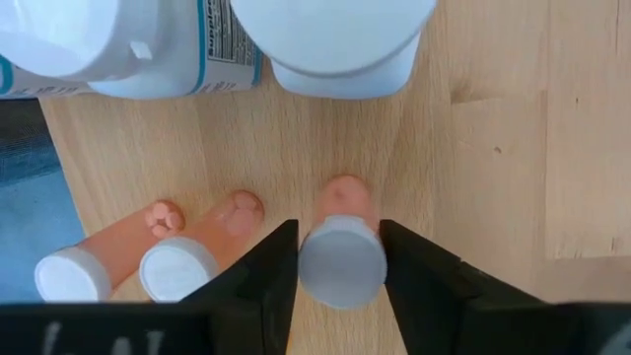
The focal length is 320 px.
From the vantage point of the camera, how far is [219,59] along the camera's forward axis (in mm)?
104

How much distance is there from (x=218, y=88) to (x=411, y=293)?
0.298 feet

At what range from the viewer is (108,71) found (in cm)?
7.3

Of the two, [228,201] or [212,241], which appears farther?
[228,201]

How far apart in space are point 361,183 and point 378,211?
0.017 m

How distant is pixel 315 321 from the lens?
7.13 inches

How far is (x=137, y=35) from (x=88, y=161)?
136 mm

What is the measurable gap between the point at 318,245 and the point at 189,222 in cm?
11.0

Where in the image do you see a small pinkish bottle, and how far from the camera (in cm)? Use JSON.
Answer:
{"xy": [343, 258], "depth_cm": 9.0}

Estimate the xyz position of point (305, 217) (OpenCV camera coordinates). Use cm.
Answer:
(-0.5, 2.1, 16.3)

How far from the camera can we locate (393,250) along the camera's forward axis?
0.093 meters

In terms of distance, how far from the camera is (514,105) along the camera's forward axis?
17.0cm

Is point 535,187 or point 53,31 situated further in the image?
point 535,187

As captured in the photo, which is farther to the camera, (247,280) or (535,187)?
(535,187)

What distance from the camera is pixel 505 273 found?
199mm

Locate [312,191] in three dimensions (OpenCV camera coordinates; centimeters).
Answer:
(-0.1, 0.7, 15.8)

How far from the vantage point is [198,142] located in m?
0.161

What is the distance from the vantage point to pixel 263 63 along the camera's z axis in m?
0.145
